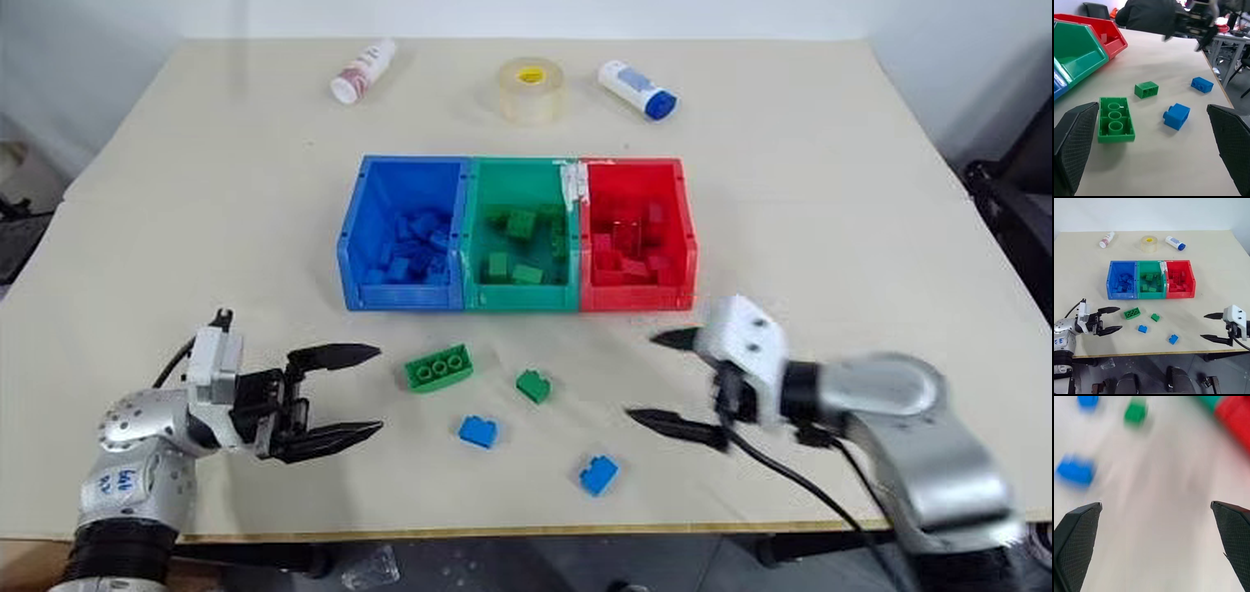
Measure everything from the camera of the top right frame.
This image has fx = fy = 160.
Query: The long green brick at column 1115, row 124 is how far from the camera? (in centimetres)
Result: 15.5
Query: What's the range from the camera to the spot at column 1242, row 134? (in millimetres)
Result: 71
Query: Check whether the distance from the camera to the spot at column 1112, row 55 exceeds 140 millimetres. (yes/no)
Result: yes
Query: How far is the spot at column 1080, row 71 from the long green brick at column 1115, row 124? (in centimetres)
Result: 10.6
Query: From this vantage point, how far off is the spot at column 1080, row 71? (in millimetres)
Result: 214
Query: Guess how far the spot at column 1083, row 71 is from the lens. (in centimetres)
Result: 21.9
